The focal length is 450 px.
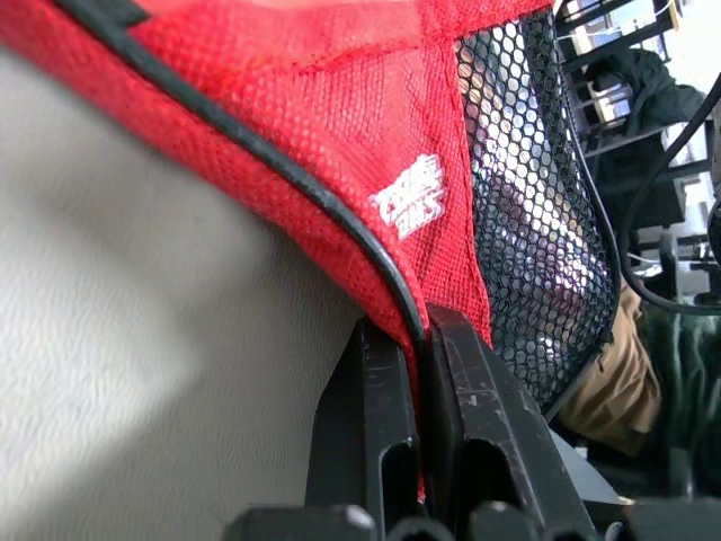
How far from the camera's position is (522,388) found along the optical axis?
0.224ft

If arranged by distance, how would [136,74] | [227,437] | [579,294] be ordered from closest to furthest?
[136,74]
[227,437]
[579,294]

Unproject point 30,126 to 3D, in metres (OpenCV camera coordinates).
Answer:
(-0.051, -0.023, 0.067)

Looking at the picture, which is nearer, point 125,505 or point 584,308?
point 125,505

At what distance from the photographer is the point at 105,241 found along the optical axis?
0.238ft

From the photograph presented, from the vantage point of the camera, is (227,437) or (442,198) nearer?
(227,437)

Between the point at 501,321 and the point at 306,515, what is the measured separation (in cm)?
11.3

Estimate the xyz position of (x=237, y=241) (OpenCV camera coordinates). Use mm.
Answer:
(-25, -6, 89)

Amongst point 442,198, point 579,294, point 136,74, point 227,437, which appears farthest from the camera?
point 579,294

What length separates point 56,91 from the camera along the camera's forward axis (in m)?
0.070

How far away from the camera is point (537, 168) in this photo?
0.146m

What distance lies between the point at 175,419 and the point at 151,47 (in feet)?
0.196

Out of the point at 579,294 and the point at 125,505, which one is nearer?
the point at 125,505

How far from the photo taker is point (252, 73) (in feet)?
0.199

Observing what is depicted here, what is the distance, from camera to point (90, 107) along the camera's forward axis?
0.072m

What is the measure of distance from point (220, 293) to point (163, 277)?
0.036 feet

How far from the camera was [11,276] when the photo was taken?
6.4cm

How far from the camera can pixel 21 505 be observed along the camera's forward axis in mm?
62

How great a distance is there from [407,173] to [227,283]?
50mm

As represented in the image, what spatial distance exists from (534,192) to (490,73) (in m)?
0.041

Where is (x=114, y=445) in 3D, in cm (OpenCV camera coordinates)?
(-4.0, 2.8, 7.1)

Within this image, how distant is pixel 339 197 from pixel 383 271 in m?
0.014

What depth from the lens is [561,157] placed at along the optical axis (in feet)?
0.499
